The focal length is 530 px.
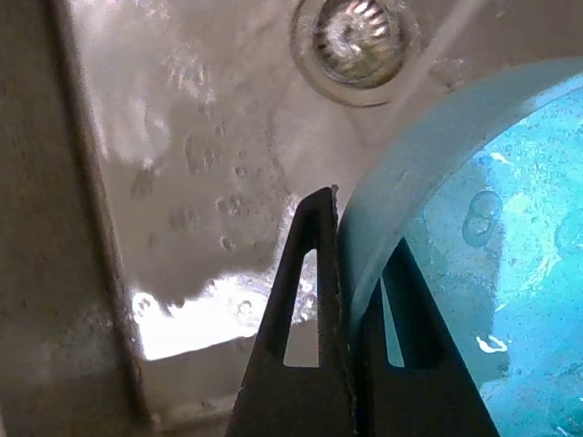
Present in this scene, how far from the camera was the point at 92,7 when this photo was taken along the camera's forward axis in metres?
0.416

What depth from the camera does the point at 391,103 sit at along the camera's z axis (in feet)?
1.481

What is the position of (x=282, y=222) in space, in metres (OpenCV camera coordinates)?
(-0.007, 0.003, 0.427)

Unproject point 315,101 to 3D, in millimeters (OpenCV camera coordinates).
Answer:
(20, -97, 441)

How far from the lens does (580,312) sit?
168mm

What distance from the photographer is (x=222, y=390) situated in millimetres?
403

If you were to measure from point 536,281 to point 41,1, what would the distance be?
1.301ft

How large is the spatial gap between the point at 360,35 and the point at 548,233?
1.107 ft

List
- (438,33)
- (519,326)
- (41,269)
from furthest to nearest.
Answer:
(438,33) > (41,269) > (519,326)

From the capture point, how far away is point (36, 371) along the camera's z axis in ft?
0.769

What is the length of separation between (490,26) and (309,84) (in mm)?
175

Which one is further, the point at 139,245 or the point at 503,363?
the point at 139,245

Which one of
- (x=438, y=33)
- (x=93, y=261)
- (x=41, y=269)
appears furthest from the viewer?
(x=438, y=33)

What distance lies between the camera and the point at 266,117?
0.432 meters

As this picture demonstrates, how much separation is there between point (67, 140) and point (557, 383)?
34.1 centimetres

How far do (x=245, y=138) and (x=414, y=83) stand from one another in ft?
0.505

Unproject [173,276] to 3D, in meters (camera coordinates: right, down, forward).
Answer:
(-0.090, 0.045, 0.405)

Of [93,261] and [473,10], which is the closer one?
[93,261]

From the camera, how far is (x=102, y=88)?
1.347 ft

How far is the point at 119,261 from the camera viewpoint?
0.399 meters

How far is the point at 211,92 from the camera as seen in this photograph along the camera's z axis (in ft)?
1.397

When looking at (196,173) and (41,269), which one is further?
(196,173)

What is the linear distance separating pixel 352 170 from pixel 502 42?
182 mm
